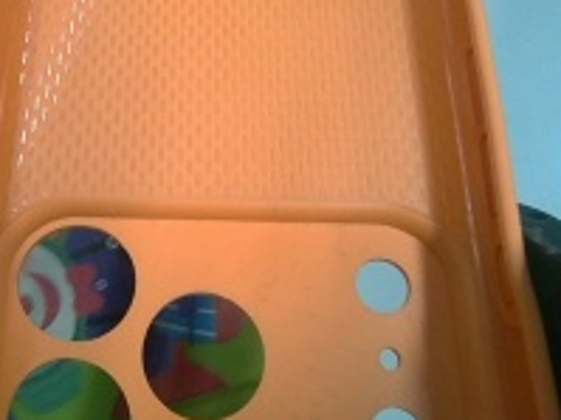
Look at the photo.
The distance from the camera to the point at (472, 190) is 8.8 cm.
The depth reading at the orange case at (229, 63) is 9.1 cm.
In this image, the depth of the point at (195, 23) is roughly 9.3 cm.
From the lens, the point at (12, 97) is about 8.3 cm away.
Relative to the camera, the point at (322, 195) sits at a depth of 8.7 cm.
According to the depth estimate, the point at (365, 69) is 9.5 cm from the camera.
